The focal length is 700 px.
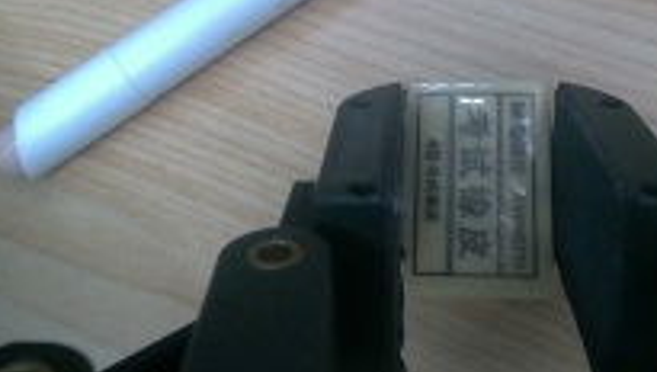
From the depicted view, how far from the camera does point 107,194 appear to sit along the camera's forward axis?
0.446 ft

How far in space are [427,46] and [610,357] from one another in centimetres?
6.9

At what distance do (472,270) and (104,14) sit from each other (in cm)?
9.5

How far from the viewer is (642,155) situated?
3.01 inches

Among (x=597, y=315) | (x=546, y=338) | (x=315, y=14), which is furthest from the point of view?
(x=315, y=14)

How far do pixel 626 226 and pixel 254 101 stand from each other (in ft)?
0.263

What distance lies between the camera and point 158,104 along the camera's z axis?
0.138m

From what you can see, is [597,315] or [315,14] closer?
[597,315]

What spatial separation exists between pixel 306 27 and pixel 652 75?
65mm

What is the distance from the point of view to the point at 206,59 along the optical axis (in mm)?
132

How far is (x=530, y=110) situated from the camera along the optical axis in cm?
9.1

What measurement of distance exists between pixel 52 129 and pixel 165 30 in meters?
0.026

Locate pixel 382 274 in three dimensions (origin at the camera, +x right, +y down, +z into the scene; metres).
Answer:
(0.006, 0.009, 0.076)

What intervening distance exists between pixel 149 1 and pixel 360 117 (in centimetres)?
7.0

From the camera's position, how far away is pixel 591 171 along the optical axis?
0.079m

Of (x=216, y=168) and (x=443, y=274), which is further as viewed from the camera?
(x=216, y=168)

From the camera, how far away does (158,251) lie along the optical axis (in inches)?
5.17

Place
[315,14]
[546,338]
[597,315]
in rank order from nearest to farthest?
[597,315]
[546,338]
[315,14]

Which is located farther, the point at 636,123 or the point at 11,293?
the point at 11,293

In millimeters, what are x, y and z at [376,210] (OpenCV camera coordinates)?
(5, 2, 74)

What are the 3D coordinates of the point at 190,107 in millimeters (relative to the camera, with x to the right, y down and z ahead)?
(-26, -15, 136)

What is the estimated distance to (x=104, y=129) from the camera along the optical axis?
0.134 meters

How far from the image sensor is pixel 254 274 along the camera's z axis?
7.1 cm
